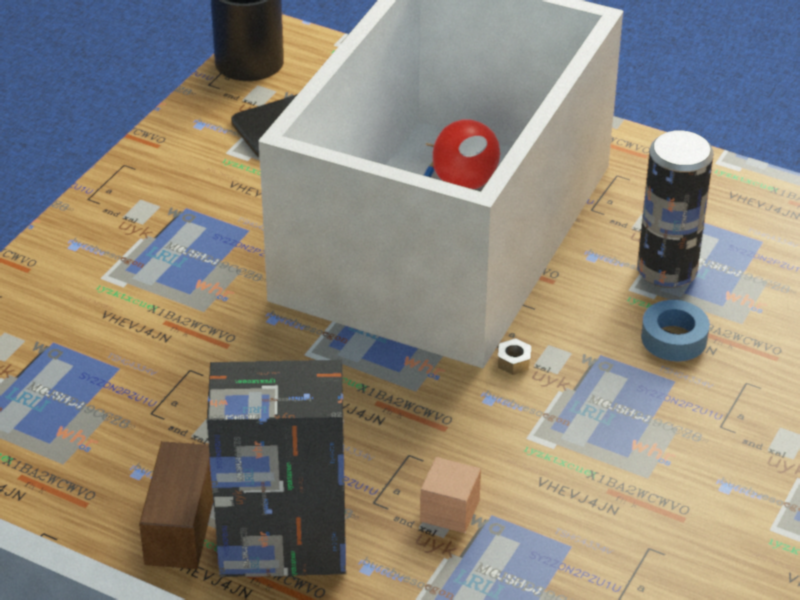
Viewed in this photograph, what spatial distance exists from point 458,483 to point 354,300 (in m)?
0.23

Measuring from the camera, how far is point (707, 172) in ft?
5.36

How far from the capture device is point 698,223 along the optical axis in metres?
1.67

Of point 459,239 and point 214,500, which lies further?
point 459,239

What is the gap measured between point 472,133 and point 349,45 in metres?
0.15

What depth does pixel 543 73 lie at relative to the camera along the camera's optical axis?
1.79 metres

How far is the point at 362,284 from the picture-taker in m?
1.63

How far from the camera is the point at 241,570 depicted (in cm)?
145.9

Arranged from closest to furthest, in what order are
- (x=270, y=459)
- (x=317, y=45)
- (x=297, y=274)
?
(x=270, y=459) < (x=297, y=274) < (x=317, y=45)

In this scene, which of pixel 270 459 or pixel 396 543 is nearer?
pixel 270 459

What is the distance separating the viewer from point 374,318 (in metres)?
1.65

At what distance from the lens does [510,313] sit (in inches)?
65.52

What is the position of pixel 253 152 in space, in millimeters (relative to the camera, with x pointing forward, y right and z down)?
(1853, -137, -138)

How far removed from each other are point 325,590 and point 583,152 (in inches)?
19.42

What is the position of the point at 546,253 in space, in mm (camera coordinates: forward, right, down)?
(1718, 127, -40)

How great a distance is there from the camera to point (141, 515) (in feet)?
4.75

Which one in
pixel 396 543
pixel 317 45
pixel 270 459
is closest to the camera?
pixel 270 459

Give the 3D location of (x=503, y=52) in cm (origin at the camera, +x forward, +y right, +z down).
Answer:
(179.3, 9.3, -22.3)

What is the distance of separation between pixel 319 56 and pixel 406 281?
436mm

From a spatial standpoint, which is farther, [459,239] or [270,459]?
[459,239]

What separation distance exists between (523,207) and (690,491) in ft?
0.87

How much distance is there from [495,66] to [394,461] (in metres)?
0.43

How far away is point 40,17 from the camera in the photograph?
3491 mm
